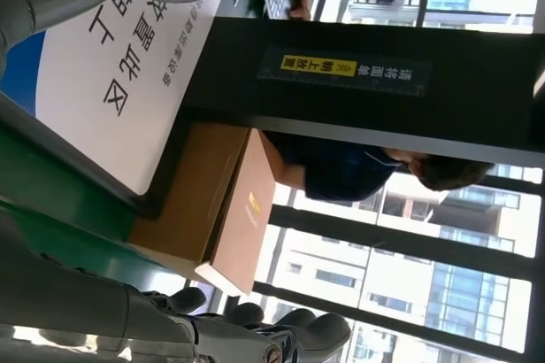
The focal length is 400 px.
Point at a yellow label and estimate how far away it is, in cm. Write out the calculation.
Location: (333, 66)
Edge pixels: (282, 62), (356, 69)
Size in the image = √((356 - 282)² + (69 - 62)²) = 74 px
Real size ≈ 9.0 cm
Depth = focal length · real size / size in the image = 400 · 9.0 / 74 = 48.6 cm
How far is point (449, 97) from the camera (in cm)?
42.1
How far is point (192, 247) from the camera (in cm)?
50.5
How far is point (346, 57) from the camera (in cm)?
47.5
